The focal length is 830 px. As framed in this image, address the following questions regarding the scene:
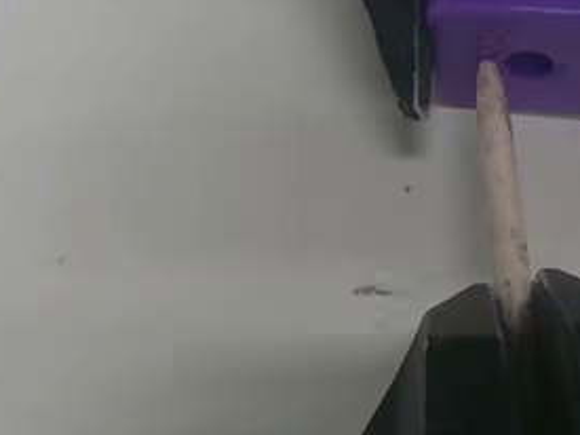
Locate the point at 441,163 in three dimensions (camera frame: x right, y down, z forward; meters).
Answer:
(0.023, -0.008, 0.125)

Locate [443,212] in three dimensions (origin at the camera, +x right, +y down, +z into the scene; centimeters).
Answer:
(2.3, -0.1, 12.3)

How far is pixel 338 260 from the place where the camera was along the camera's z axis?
4.86 inches

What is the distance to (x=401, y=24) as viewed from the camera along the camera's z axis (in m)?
0.11

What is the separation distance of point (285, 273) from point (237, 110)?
0.03m

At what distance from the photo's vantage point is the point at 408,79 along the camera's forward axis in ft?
0.37

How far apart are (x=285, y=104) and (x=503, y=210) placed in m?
0.05

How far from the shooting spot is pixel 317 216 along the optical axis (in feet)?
0.42

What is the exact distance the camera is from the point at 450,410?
0.219ft

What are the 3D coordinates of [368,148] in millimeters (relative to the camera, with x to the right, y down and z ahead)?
(12, -11, 129)

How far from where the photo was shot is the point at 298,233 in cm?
12.6

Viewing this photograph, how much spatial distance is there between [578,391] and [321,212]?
0.217 feet

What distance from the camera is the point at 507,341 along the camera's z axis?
0.08 m

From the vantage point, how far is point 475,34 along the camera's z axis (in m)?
0.10

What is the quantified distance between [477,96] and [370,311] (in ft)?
0.11

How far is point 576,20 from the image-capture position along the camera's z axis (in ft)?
0.32
